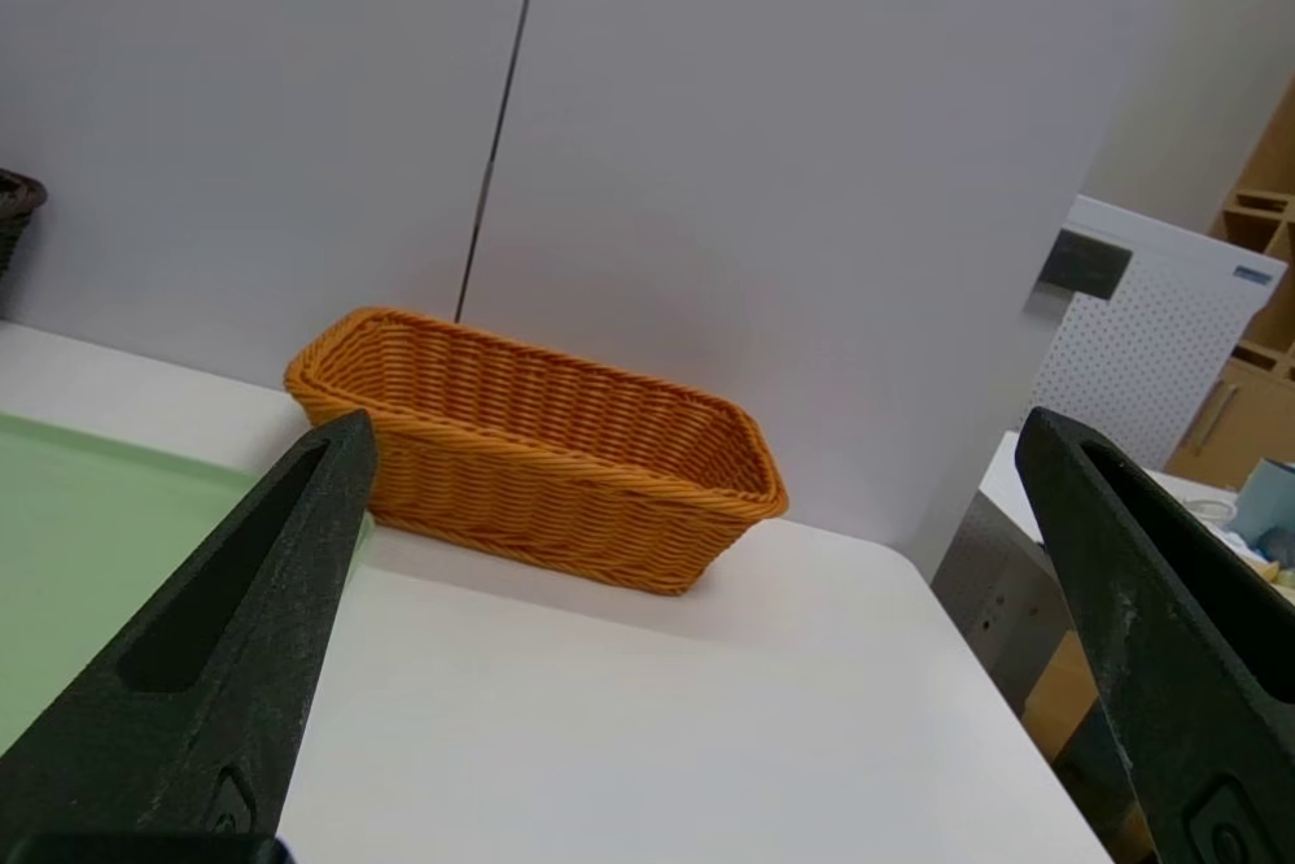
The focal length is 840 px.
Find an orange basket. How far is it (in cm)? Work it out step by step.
Position in the image: (571, 465)
Opposite edges: (287, 388), (766, 517)
Span in pixels = sqrt((766 - 287)^2 + (517 - 388)^2) = 496 px
True span ≈ 26.4 cm
Distance = focal length * true span / span in pixels = 840 * 26.4 / 496 = 44.7 cm
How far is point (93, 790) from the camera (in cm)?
6.2
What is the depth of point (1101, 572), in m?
0.097
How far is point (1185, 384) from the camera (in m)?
1.414
